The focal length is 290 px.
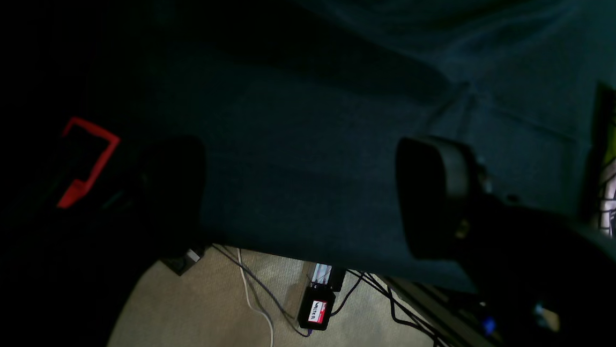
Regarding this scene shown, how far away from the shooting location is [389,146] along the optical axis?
249 mm

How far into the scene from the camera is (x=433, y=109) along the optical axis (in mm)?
254

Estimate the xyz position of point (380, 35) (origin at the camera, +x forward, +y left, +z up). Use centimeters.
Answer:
(23.4, -5.9, 11.2)

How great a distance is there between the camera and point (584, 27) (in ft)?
0.93

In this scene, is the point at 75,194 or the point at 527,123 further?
the point at 527,123

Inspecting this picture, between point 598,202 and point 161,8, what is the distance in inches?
17.84

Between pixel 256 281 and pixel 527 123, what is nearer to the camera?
pixel 527 123

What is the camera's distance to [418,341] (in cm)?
111.7

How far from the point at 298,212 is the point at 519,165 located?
0.732 ft

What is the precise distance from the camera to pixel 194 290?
88.0 cm

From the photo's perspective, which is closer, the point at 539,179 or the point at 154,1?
the point at 154,1

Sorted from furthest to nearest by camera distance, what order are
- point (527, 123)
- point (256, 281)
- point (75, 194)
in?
1. point (256, 281)
2. point (527, 123)
3. point (75, 194)

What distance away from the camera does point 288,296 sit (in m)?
0.95

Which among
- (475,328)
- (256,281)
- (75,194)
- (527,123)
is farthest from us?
(256,281)

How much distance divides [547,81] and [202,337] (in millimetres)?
1030

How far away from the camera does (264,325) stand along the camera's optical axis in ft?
3.11

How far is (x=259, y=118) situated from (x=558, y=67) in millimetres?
295

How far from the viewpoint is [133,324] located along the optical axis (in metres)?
0.85

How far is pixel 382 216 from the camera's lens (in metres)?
0.26

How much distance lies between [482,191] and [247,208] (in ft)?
0.59

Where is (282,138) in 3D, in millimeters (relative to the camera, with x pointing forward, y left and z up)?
(227, 20, 27)

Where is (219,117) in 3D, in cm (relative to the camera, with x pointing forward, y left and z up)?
(21.4, 6.6, 4.2)

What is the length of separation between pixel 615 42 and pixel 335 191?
1.106 feet
